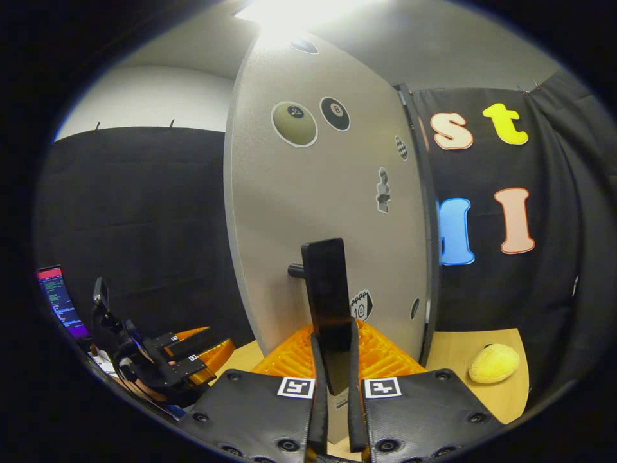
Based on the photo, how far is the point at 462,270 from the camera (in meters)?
0.644

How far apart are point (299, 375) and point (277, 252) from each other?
3.02 inches

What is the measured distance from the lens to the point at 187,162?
0.759 metres

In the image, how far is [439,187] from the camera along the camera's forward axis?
2.297 feet

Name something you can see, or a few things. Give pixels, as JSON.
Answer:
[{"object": "lit screen", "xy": [57, 300]}, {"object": "yellow plush toy", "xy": [493, 364]}]

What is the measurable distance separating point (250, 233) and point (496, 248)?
35.13 inches

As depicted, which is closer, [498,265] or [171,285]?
[498,265]

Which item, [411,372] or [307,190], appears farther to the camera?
[307,190]

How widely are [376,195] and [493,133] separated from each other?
94.0 centimetres

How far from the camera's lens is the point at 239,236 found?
0.342ft

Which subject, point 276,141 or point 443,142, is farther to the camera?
point 443,142

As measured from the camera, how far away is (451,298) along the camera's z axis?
66.6cm

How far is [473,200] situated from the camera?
0.622 meters

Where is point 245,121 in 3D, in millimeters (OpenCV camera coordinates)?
(-41, -75, 106)

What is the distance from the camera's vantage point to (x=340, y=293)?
0.377 ft

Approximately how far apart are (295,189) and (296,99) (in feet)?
0.303

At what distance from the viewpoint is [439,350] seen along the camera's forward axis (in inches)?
20.52

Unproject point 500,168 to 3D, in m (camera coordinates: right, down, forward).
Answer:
(0.786, -0.315, 0.543)
